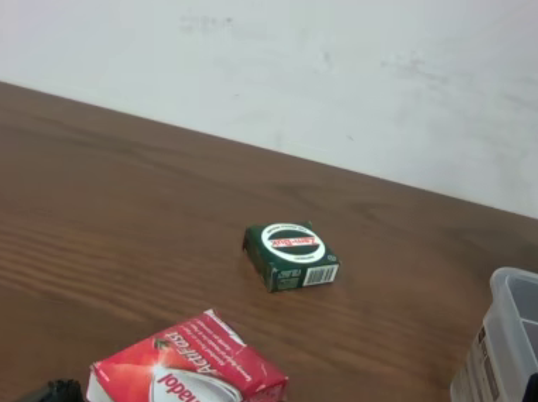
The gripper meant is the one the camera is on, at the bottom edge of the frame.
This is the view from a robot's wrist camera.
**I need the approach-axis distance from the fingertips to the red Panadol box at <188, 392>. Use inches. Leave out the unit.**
4

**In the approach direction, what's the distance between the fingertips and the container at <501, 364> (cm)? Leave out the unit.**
11

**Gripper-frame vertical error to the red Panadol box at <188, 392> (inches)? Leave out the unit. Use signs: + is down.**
4

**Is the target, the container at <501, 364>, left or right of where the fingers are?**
right

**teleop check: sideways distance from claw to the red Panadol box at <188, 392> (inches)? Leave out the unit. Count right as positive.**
-2

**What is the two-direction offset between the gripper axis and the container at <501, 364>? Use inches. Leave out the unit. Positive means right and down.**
4, 4

